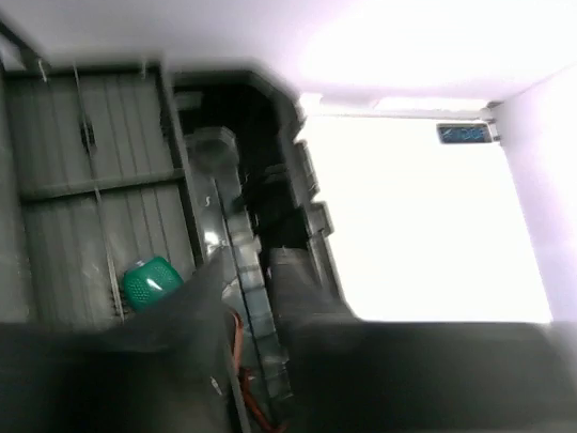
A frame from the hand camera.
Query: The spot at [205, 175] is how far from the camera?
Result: 17.1 inches
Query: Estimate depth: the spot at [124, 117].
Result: 11.2 inches
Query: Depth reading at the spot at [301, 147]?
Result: 15.2 inches
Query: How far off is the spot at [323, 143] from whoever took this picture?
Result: 20.8 inches
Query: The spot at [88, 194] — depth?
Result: 10.2 inches
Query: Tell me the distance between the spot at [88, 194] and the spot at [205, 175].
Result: 7.2 inches
